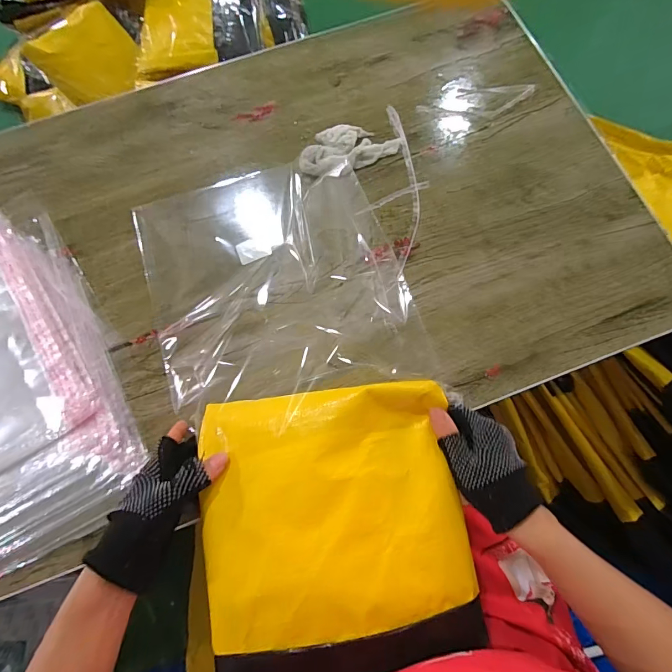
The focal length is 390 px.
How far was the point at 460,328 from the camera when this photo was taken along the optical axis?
45.4 cm

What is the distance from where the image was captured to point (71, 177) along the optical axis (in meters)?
0.55

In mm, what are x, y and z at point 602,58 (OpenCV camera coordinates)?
(1019, -1055, 1480)

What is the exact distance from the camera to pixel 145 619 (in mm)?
789

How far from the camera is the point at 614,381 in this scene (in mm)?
662

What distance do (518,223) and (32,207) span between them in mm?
630

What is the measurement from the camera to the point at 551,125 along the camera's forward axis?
0.53 m

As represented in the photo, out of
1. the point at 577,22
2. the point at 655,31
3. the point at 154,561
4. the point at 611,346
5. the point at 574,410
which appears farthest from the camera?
the point at 577,22

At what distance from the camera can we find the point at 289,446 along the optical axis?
0.35m

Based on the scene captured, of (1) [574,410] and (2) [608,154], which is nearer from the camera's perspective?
(2) [608,154]

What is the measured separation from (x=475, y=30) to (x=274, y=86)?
12.25 inches

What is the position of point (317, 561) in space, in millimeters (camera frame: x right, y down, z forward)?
(-15, 186, 316)

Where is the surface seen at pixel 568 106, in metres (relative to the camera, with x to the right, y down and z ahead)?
(0.326, -0.319, 0.542)

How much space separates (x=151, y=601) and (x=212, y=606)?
64.4 cm

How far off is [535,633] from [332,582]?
0.778 feet

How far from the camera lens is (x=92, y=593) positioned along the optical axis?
292 mm

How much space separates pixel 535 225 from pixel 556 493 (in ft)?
1.76

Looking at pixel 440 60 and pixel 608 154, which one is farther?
pixel 440 60

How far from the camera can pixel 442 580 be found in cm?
32.1

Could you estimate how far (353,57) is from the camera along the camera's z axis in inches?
23.20

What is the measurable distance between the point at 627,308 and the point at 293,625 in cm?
48.6

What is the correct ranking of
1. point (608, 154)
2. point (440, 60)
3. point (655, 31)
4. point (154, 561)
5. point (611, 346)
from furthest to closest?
point (655, 31), point (154, 561), point (440, 60), point (608, 154), point (611, 346)

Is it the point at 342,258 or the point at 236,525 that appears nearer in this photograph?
the point at 236,525
